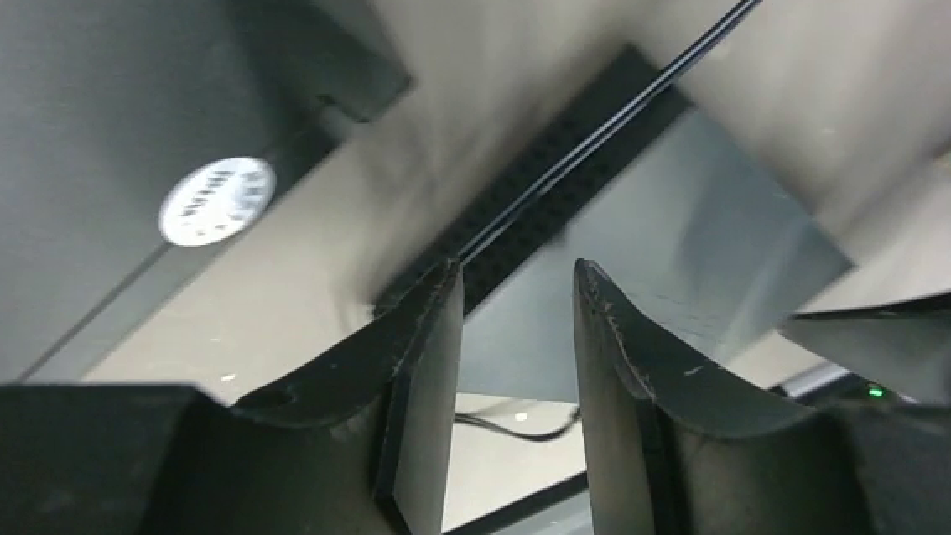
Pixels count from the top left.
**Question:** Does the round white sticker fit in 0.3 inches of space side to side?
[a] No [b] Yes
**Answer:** a

